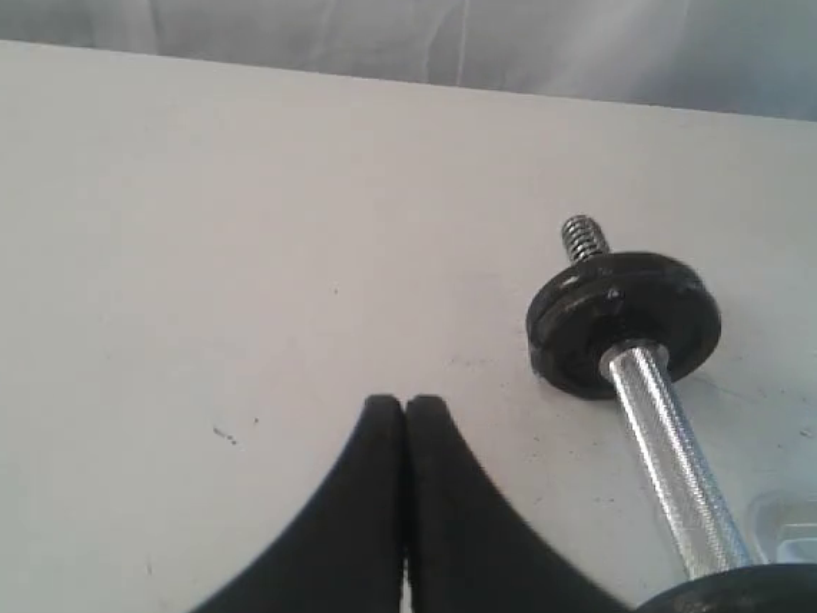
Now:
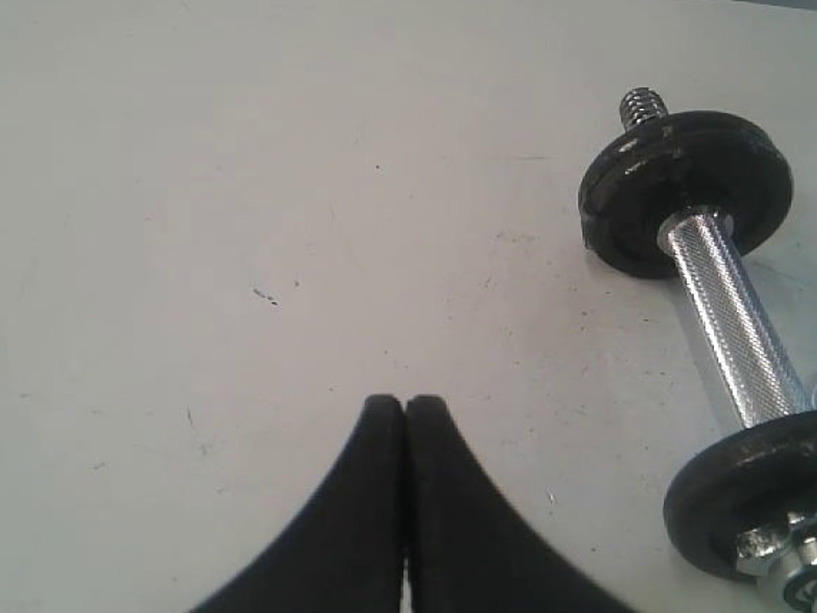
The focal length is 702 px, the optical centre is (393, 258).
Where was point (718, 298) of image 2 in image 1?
[656, 433]
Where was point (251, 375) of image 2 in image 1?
[212, 526]
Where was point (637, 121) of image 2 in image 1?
[577, 248]
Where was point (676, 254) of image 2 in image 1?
[617, 385]
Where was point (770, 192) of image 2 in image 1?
[700, 323]
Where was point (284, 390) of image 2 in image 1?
[244, 540]
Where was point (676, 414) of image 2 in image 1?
[625, 544]
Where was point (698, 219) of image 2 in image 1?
[636, 352]
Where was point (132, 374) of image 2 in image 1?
[93, 531]
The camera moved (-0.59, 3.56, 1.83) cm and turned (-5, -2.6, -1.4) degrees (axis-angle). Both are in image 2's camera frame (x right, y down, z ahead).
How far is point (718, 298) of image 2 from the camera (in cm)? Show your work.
Same point in image 1: (656, 433)
Lens distortion: small
With the camera's turn undone = (656, 433) rotated by (5, 2.6, 1.4) degrees = (684, 378)
Shift in y = 378 - 298 = 80 px
Pixels from centre = 378 - 258 = 120 px
Depth = (focal length · move down - pixels from centre · move ahead) / shift = (702 · 3.56 - 120 · 1.83) / 80 = (2499.12 - 219.6) / 80 = 2279.52 / 80 = 28.5 cm
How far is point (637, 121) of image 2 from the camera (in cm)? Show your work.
Same point in image 1: (577, 248)
Lens distortion: small
With the camera's turn undone = (577, 248) rotated by (5, 2.6, 1.4) degrees = (613, 191)
Shift in y = 191 - 121 = 70 px
Pixels from centre = 191 - 258 = -67 px
Depth = (focal length · move down - pixels from centre · move ahead) / shift = (702 · 3.56 - (-67) · 1.83) / 70 = (2499.12 - (-122.61)) / 70 = 2621.73 / 70 = 37.5 cm
